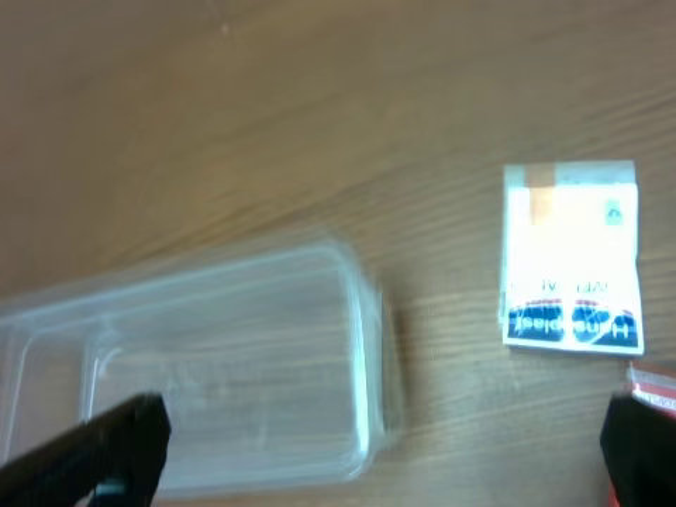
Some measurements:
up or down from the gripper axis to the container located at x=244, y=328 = down
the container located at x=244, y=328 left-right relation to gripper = left
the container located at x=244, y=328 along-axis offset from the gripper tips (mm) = 259
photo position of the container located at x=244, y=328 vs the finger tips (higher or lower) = higher
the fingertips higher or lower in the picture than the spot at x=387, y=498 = higher
